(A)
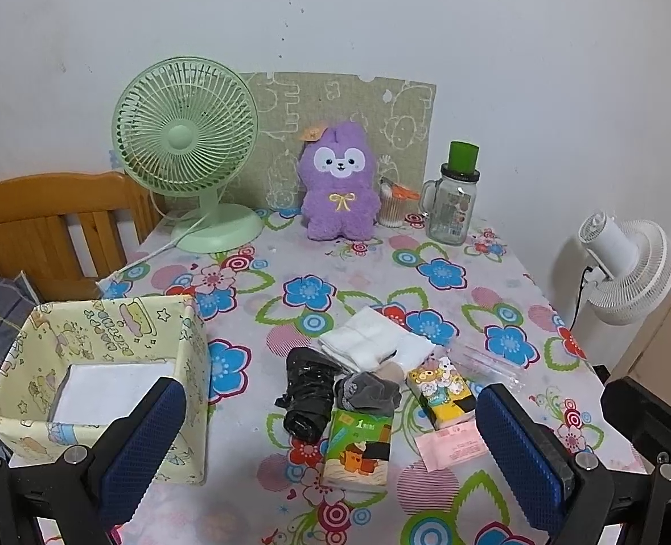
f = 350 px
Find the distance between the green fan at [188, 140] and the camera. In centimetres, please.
41.5 cm

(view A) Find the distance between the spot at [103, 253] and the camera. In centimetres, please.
72.0 cm

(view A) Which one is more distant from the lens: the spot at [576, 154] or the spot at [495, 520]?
the spot at [576, 154]

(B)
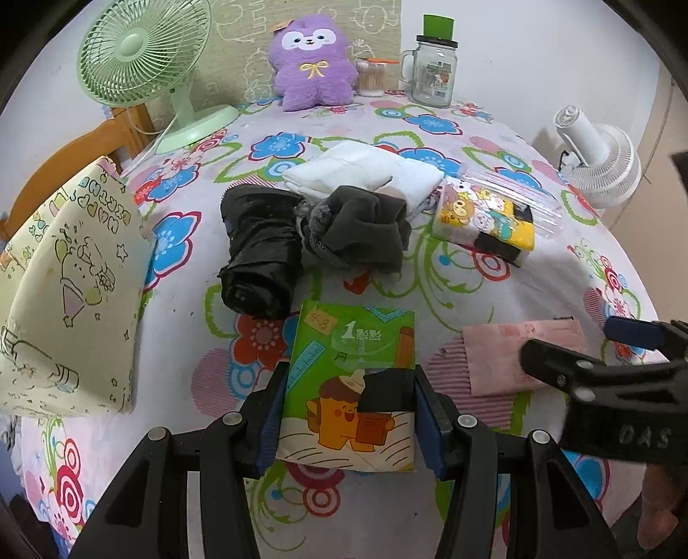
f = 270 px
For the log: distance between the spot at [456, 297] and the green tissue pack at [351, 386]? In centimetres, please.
8.9 cm

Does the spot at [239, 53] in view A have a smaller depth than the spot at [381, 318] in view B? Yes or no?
no

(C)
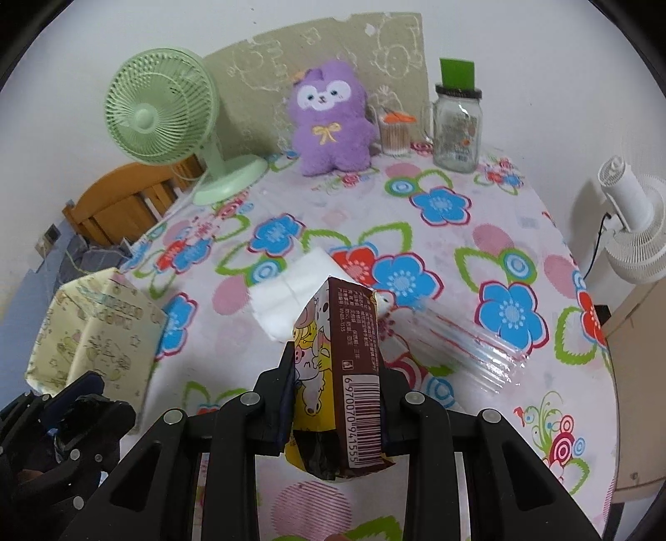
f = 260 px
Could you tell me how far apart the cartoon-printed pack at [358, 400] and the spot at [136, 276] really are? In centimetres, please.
43.4 cm

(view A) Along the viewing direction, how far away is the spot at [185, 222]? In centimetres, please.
61.0 cm

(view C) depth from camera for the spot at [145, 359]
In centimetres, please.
21.7 cm

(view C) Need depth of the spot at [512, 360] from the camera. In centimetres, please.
16.7 cm

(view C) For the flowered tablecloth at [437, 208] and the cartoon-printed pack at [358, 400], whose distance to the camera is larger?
the flowered tablecloth

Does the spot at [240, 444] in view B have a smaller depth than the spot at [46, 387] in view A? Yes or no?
yes

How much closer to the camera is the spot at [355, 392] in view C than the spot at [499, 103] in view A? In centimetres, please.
53.8 cm

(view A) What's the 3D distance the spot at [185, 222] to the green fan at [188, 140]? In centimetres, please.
22.9 cm

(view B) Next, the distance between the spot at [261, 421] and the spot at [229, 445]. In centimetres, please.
1.4 cm

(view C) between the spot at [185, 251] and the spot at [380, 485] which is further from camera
the spot at [185, 251]

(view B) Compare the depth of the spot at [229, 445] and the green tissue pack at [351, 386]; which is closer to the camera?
the spot at [229, 445]

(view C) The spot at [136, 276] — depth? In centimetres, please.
34.2 cm

